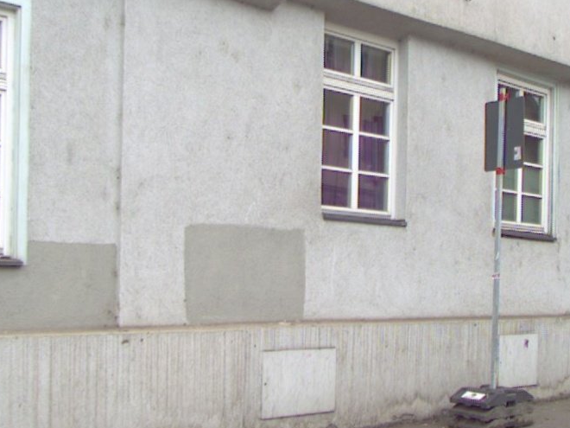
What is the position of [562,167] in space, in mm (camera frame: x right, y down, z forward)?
(3138, -496, 9923)

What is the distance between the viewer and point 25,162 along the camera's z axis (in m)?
5.61

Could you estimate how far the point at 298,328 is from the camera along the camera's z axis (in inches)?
274

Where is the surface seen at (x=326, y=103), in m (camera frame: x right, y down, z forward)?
(0.37, -0.95, 7.92)

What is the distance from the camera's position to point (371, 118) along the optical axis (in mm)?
8325

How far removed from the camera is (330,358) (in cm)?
716

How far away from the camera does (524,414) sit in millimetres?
7875

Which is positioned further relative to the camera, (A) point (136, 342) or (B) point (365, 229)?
(B) point (365, 229)

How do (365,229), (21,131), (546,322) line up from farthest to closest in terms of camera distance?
1. (546,322)
2. (365,229)
3. (21,131)

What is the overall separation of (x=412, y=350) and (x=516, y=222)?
90.6 inches

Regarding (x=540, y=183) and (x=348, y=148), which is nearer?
(x=348, y=148)

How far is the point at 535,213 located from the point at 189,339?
5096mm

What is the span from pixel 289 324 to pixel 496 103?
9.69ft

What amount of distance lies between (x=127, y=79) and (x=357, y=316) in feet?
9.35

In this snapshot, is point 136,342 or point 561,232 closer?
point 136,342

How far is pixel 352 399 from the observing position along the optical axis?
7.32m

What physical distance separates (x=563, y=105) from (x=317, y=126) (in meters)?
3.93

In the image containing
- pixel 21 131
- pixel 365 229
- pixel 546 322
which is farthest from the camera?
pixel 546 322

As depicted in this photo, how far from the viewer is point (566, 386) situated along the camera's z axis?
964 centimetres

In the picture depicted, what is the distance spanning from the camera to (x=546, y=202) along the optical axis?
9.86 meters

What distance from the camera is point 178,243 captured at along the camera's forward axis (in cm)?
632

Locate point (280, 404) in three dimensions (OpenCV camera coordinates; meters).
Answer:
(-0.04, 1.46, 6.74)

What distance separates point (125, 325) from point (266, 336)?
4.09 feet
